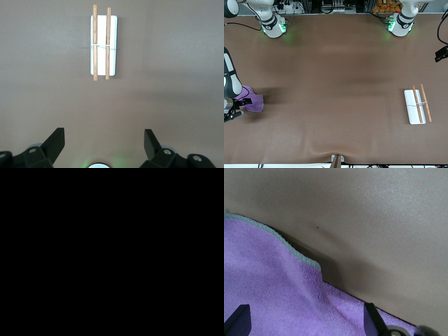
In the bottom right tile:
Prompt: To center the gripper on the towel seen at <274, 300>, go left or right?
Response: The towel seen at <274, 300>? left.

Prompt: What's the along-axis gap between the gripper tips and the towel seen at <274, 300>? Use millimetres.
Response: Something like 18 mm.

